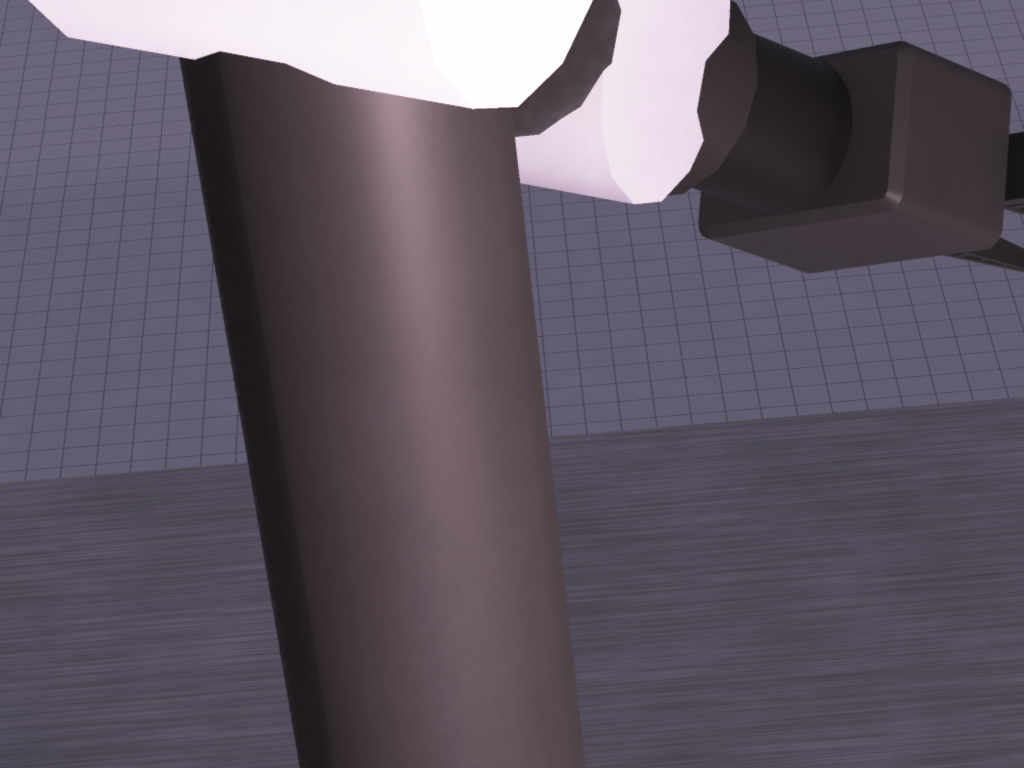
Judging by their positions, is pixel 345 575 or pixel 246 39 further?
pixel 345 575

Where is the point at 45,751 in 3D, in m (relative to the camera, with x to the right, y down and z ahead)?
(-0.183, 0.144, 1.424)

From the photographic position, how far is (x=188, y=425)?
9.213ft

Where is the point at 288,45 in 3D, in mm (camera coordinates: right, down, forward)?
(-45, -69, 738)

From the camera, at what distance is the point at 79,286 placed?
3.01 metres

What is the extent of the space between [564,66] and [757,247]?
0.856 ft

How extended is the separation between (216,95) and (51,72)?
262.1cm

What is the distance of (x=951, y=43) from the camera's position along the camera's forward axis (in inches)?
128.57

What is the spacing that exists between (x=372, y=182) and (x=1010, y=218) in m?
2.27

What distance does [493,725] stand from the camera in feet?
2.80

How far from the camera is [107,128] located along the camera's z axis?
3247mm

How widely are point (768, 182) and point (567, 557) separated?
0.36 metres

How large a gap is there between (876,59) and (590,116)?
0.518 feet

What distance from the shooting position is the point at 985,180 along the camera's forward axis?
1212 millimetres

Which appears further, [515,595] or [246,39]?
[515,595]

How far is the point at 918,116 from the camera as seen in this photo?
1191mm

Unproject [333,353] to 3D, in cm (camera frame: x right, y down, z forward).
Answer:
(-3.9, -0.7, 79.0)

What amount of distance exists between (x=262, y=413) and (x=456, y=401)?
0.149 ft

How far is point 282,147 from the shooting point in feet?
2.50

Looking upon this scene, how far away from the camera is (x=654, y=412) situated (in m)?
2.77
